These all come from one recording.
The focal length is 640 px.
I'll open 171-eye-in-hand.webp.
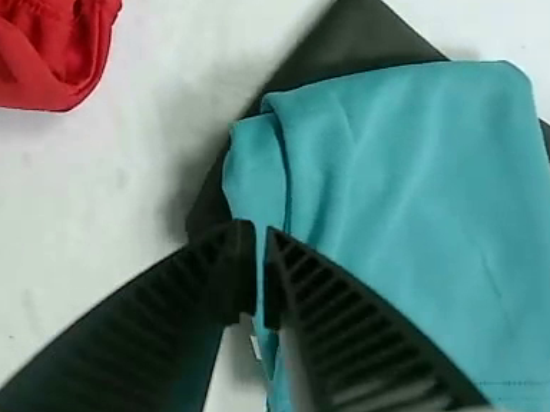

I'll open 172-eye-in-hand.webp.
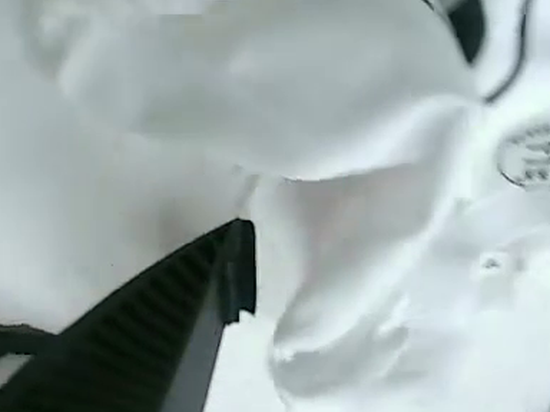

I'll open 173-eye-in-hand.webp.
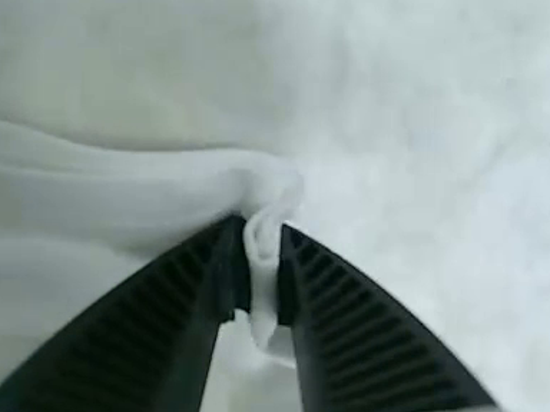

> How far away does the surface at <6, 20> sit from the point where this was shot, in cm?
10.8 cm
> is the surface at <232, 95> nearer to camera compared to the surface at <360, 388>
nope
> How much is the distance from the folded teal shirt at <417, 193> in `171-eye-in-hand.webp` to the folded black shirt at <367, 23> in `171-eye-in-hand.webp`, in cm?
8.3 cm
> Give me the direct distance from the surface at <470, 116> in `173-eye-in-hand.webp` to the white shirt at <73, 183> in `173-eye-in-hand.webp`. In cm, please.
7.4 cm
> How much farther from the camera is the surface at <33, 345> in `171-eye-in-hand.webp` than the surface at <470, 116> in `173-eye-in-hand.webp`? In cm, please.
16.7 cm
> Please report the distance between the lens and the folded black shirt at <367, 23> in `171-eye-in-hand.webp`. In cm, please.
29.1 cm
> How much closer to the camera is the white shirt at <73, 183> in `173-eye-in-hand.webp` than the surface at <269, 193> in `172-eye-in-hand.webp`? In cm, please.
12.0 cm
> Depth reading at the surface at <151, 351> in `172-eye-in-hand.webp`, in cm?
9.9 cm
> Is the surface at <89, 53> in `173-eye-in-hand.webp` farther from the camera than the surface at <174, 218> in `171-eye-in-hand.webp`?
nope
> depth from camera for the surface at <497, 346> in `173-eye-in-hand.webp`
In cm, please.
14.5 cm
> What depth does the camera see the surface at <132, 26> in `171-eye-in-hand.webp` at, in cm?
27.8 cm
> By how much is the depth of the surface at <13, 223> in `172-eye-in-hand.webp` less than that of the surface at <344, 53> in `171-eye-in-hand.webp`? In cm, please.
4.2 cm
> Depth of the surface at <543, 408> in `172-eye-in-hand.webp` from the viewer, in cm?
28.4 cm
